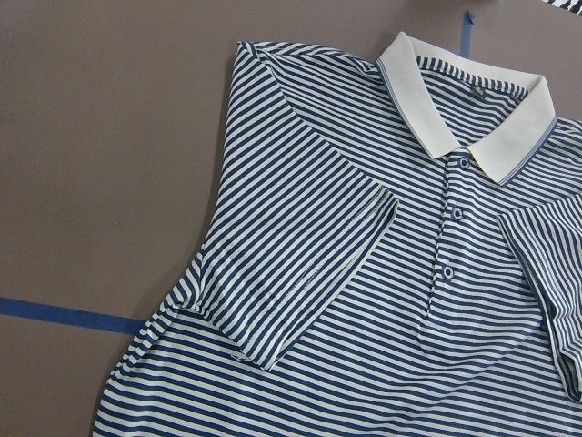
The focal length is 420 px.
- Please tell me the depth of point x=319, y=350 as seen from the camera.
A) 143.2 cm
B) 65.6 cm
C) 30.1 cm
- C
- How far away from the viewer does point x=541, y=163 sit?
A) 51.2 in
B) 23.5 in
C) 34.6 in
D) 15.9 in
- D
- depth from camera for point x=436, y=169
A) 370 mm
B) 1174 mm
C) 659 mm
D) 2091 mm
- A
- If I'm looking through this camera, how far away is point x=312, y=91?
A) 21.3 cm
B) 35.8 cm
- B
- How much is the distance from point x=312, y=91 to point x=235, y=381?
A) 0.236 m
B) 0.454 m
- A
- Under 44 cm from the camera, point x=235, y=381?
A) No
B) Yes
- B
